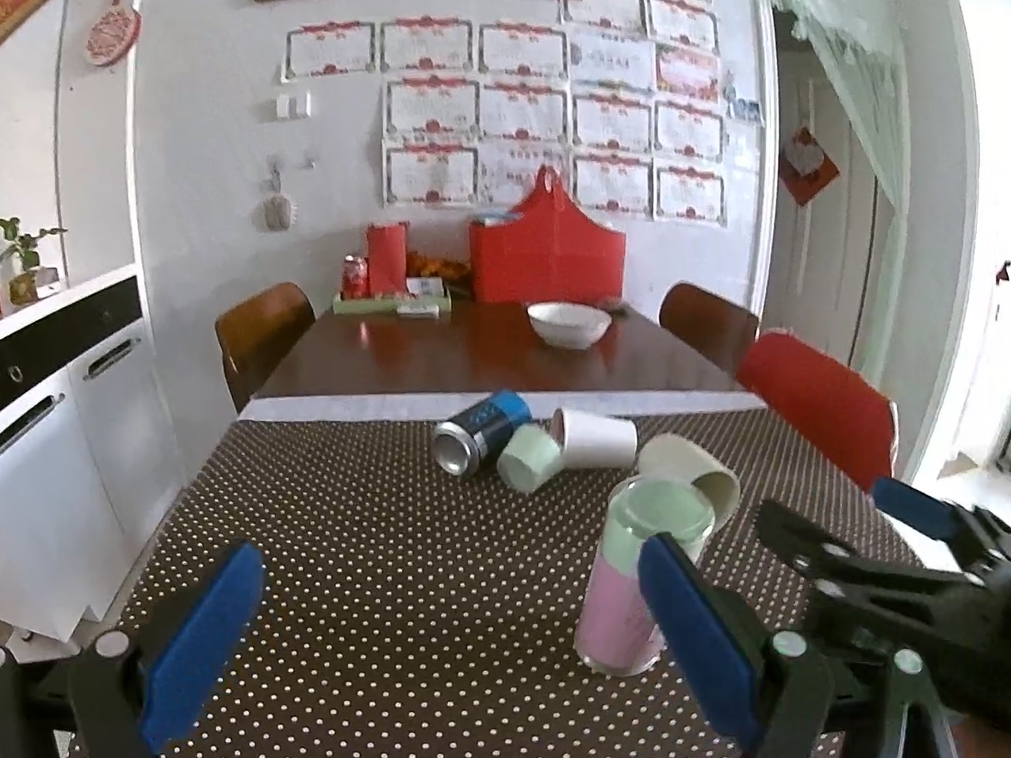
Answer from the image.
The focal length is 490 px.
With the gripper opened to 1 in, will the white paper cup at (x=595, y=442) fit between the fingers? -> nope
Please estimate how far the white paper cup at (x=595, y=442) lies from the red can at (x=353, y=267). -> Around 94.5 cm.
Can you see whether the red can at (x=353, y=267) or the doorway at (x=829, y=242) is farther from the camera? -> Looks like the doorway.
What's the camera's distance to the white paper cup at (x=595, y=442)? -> 51.7 cm or so.
